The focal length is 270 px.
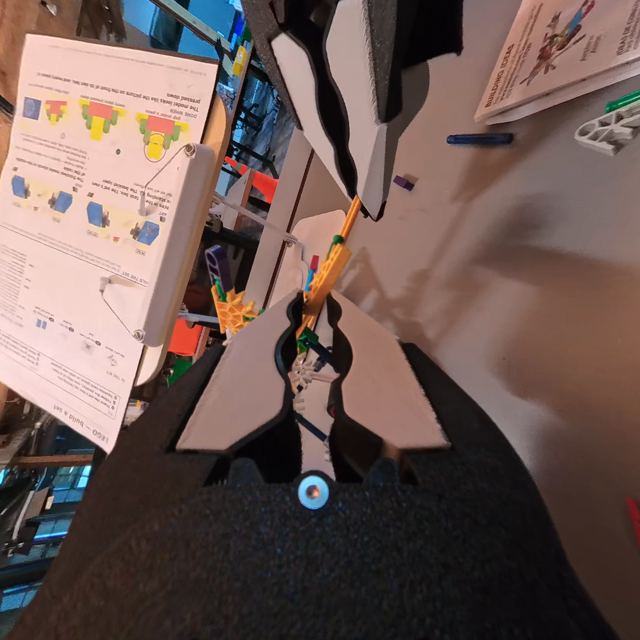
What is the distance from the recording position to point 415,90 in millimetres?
136

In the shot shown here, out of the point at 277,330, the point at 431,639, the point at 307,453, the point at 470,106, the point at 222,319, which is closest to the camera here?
the point at 431,639

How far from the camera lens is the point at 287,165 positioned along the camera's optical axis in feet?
1.933

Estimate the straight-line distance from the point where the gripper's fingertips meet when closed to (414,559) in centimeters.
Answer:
12.2

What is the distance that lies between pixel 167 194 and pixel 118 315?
0.486 feet

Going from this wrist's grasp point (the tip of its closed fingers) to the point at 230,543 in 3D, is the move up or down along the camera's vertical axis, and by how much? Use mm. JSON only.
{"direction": "down", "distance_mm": 53}

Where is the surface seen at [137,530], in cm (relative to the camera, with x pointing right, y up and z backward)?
(-3.2, -3.6, -4.6)

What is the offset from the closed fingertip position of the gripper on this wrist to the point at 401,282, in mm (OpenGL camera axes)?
(70, 16, -79)

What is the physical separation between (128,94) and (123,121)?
0.027m

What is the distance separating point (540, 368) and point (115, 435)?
16.07 inches

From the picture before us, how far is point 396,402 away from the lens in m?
0.073

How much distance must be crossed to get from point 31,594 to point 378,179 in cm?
779.9

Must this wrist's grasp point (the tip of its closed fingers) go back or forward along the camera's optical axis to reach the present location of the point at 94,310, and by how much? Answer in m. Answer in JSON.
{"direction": "forward", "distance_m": 0.165}

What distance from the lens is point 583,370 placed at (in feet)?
0.408

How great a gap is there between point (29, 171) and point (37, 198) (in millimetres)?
38

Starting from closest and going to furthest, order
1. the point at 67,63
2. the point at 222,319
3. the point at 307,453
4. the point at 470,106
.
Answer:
the point at 222,319 → the point at 470,106 → the point at 307,453 → the point at 67,63

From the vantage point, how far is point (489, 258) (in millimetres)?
172

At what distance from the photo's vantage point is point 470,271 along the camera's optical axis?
0.181 meters

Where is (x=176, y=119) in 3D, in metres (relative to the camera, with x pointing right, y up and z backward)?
(-0.149, 0.208, -0.279)

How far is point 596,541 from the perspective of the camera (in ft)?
0.359

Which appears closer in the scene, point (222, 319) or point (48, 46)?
point (222, 319)

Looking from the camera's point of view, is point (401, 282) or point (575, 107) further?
point (401, 282)

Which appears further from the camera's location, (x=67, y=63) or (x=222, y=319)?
(x=67, y=63)

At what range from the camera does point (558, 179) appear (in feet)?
0.493

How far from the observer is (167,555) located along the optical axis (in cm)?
4.3

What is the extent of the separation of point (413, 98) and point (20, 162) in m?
0.479

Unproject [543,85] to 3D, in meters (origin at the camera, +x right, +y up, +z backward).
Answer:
(0.130, 0.137, -0.157)
